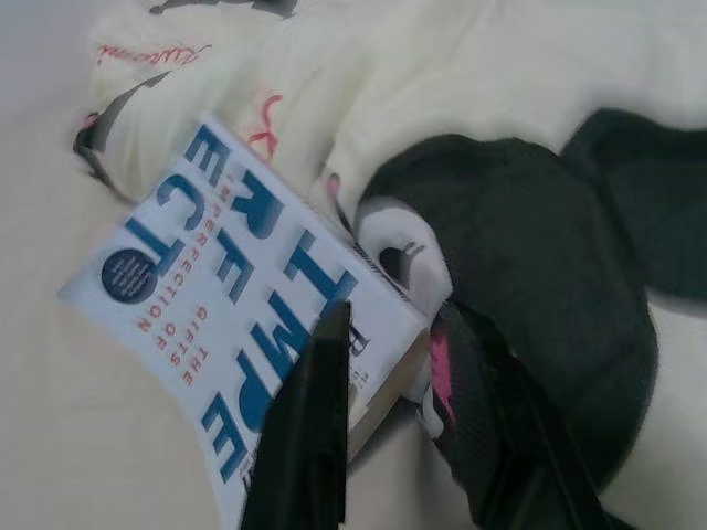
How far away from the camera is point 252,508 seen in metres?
0.063

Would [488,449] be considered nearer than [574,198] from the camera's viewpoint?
Yes

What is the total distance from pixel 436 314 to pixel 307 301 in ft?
0.212

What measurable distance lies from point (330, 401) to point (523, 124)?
10.8cm

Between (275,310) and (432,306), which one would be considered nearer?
(432,306)

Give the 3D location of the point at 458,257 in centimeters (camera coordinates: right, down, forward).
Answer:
(3.0, 0.0, 13.3)

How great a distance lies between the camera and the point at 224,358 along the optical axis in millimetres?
221

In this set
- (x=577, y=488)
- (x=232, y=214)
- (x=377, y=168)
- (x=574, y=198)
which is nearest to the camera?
(x=577, y=488)

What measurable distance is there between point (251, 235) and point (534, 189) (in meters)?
0.136

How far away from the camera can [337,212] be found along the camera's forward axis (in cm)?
19.8

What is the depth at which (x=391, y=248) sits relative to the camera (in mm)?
164

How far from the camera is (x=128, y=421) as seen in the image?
0.260 meters

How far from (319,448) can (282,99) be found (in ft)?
0.710

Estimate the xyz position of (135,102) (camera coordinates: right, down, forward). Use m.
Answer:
(-0.151, -0.107, 0.302)

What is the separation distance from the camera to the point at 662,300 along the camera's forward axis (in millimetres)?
107

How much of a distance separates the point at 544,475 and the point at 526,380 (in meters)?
0.017

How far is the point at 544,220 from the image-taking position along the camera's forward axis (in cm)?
12.3

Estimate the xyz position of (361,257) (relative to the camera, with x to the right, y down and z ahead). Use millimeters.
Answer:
(2, 0, 175)

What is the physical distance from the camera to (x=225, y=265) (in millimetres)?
228

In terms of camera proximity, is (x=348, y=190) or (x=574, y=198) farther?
(x=348, y=190)

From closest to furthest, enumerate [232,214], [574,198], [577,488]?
[577,488]
[574,198]
[232,214]

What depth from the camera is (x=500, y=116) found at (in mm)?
145

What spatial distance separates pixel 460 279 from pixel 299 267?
0.083 meters
